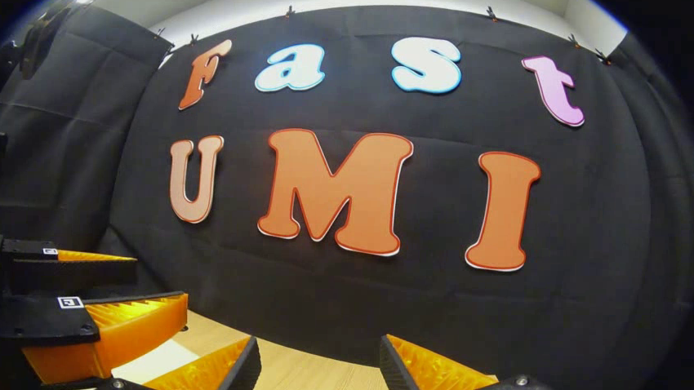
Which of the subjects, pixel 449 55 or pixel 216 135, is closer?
pixel 449 55

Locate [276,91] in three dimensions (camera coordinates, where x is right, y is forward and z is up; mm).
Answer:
(-199, 710, 355)

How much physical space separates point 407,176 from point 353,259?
252 millimetres

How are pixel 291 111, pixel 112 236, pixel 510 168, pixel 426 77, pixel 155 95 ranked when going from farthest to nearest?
1. pixel 155 95
2. pixel 112 236
3. pixel 291 111
4. pixel 426 77
5. pixel 510 168

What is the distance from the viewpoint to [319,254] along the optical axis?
0.623 meters

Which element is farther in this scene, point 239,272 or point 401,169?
point 239,272

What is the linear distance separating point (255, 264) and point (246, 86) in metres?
0.629

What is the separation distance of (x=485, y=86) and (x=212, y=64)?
930 mm

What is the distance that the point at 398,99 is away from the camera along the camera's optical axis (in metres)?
0.619

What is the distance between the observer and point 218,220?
27.64 inches

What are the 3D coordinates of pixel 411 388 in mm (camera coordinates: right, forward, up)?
(32, 83, -94)

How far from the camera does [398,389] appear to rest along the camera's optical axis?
0.316 feet

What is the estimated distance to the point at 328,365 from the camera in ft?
1.888

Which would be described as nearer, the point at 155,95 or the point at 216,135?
the point at 216,135

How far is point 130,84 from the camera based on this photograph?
2.702ft

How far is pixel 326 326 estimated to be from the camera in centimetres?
60.7

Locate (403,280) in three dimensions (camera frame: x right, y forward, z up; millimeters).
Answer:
(136, 573, -221)

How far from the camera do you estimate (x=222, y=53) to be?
0.806 m

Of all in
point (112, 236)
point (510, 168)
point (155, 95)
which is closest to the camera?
point (510, 168)

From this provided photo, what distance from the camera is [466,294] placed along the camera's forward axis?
21.10 inches

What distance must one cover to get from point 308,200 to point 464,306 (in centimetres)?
48.6

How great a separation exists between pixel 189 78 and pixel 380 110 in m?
0.792

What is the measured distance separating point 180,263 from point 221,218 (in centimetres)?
26.9
